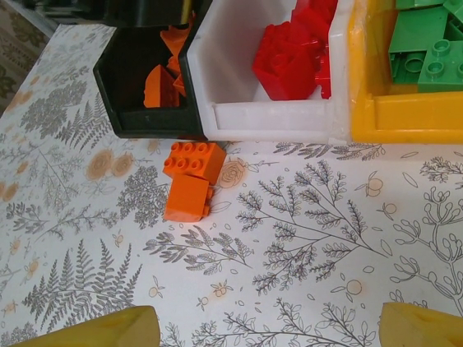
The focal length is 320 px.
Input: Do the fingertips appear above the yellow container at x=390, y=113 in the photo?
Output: No.
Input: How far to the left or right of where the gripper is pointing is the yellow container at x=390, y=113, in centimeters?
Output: Approximately 7.2 cm to the right.
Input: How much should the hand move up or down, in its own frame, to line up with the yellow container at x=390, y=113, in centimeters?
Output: The gripper should go 3.7 cm up.
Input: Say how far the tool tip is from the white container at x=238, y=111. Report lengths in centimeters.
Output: Roughly 17.7 cm.
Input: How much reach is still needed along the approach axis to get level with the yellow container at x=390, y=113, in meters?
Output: 0.119 m ahead.
